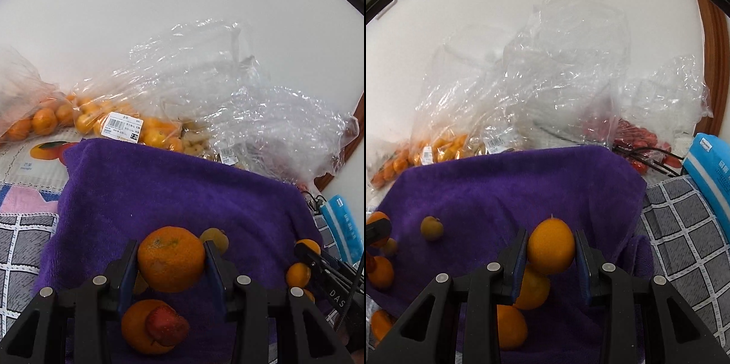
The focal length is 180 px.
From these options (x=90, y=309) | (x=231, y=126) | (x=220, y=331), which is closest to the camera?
(x=90, y=309)

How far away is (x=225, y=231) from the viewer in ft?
0.65

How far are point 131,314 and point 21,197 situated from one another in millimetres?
154

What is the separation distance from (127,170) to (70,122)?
14.3 centimetres

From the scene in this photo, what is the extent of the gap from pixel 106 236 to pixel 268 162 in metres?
0.26

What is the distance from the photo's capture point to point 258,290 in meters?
0.07

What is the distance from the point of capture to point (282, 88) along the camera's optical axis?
0.21m

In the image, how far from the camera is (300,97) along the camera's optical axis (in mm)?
200

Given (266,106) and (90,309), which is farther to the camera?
(266,106)

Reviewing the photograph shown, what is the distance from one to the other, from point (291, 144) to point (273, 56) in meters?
0.20

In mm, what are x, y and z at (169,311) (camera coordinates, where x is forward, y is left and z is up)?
(79, 5, -67)

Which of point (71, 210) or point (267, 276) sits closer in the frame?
point (71, 210)

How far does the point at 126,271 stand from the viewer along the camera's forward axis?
7.8 cm

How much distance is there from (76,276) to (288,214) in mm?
300

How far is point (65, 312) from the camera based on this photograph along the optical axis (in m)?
0.05

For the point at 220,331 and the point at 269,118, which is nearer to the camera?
the point at 220,331

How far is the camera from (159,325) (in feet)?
0.23

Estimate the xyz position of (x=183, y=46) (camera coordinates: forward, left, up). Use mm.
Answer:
(197, -6, 182)

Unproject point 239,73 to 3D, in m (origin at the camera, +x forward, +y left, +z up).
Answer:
(0.265, -0.100, 0.187)

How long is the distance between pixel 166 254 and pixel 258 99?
0.843 feet

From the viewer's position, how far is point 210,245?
106mm

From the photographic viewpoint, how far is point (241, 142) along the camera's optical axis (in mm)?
258

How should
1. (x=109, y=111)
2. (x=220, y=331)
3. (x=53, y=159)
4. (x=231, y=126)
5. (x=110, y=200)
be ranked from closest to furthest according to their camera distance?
(x=220, y=331) → (x=110, y=200) → (x=53, y=159) → (x=109, y=111) → (x=231, y=126)
